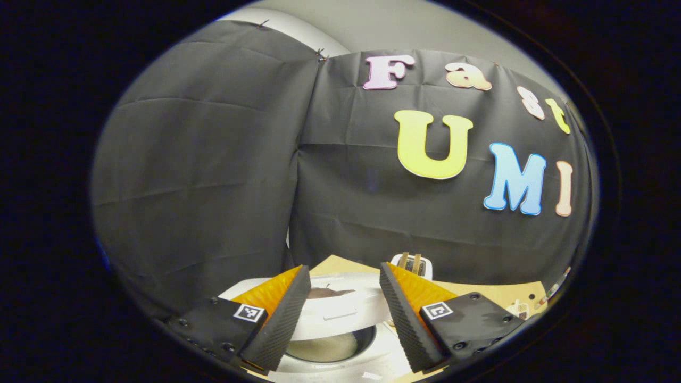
1. Let me know whether pixel 211,149 is farther from the camera than 9.2 inches.
A. Yes B. No
A
2. Is pixel 263,198 in front of pixel 423,198, as seen from the camera?
A. Yes B. No
B
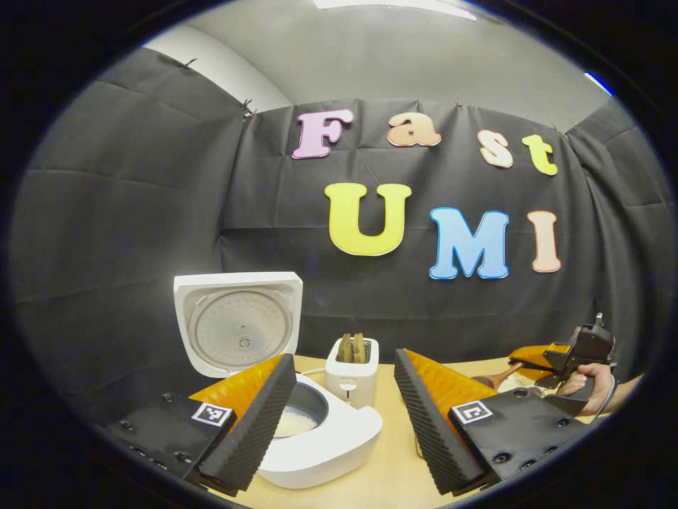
3. Let me know whether pixel 229,338 is farther from the camera than 11 inches.
A. No B. Yes
B
4. Is pixel 243,378 in front of pixel 354,241, as seen from the camera?
A. Yes B. No
A
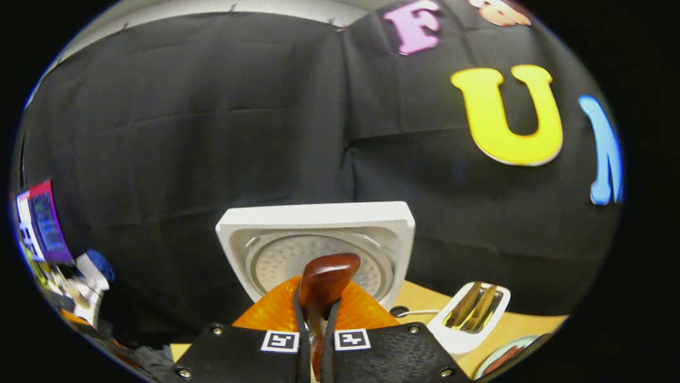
5. Let me know whether pixel 329,190 is farther from the camera than 10 inches.
A. Yes B. No
A
6. Is pixel 154,240 in front of pixel 299,313, as seen from the camera?
A. Yes B. No
B
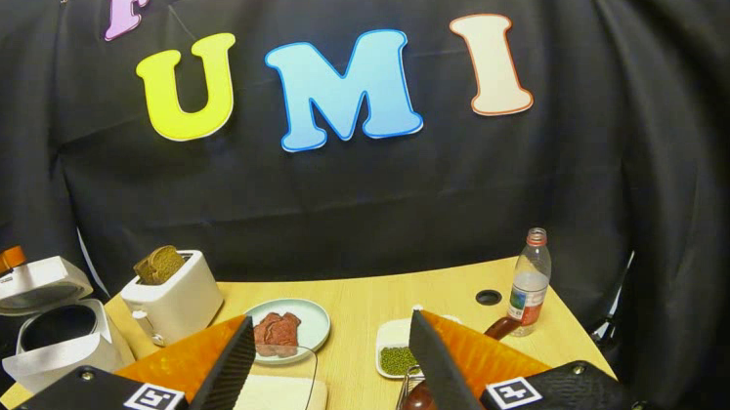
7. Let me know whether pixel 396,19 is farther from the camera than 50 inches.
A. No B. Yes
A
8. Is pixel 266,48 in front of pixel 267,400, as seen from the camera?
A. No B. Yes
A
